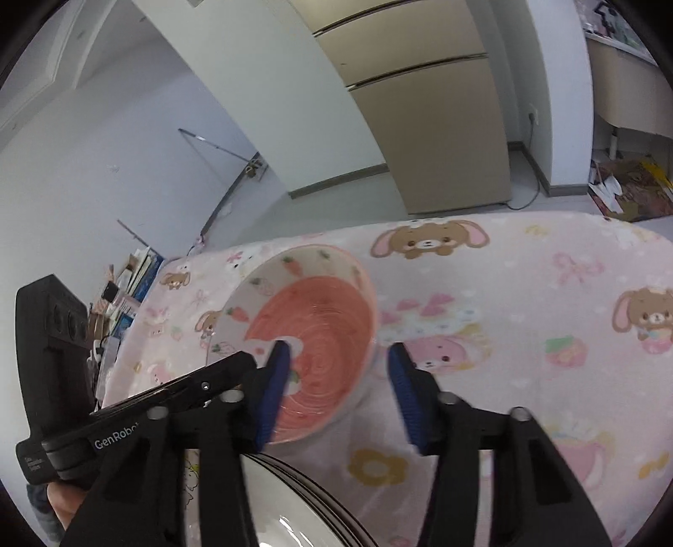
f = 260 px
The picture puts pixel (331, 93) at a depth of 117.5 centimeters.
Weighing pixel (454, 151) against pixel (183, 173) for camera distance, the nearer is pixel (454, 151).
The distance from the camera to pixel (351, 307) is 16.6 centimeters.
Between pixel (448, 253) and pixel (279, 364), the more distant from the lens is pixel (448, 253).
